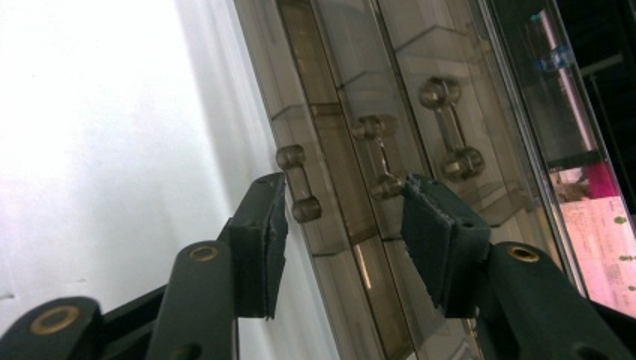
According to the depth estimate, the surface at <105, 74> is 0.127 m from the camera.
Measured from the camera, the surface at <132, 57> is 0.134 m away.
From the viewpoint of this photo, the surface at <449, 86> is 0.106 m away.
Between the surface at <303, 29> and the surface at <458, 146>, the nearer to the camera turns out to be the surface at <458, 146>.
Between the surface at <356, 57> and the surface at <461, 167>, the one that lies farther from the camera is the surface at <356, 57>.
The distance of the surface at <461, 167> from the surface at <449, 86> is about 0.027 m.
